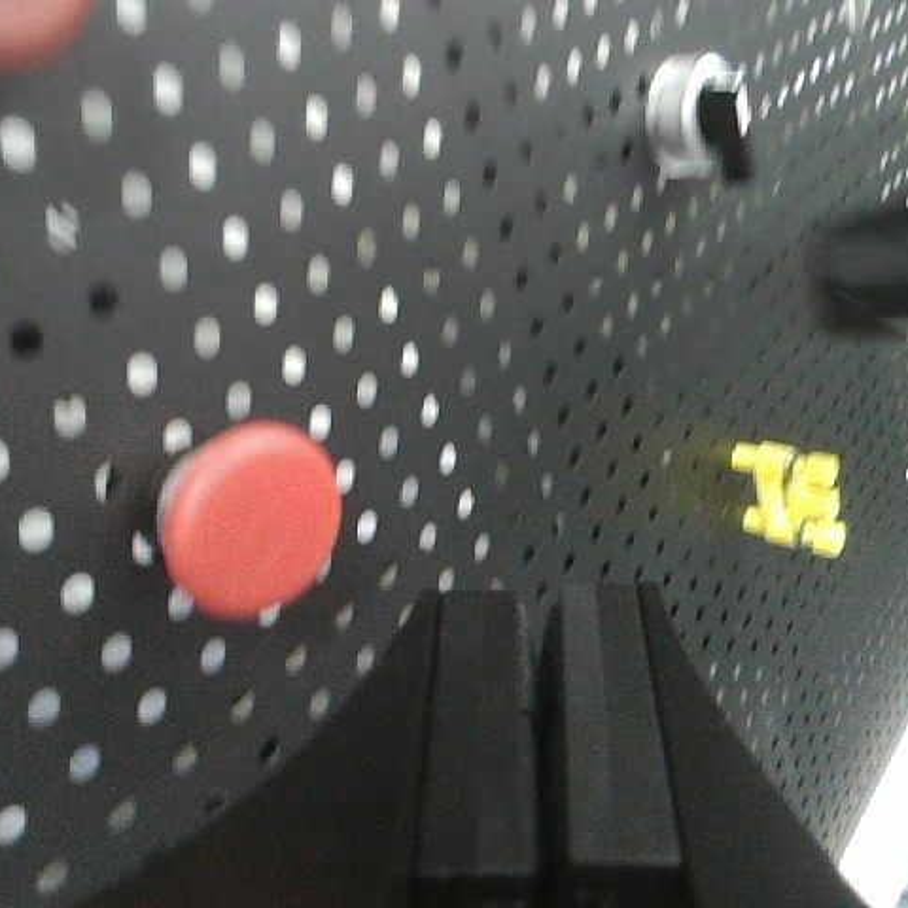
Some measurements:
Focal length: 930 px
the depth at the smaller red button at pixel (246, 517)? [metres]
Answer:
0.197 meters
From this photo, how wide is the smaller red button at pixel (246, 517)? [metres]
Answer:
0.040 meters
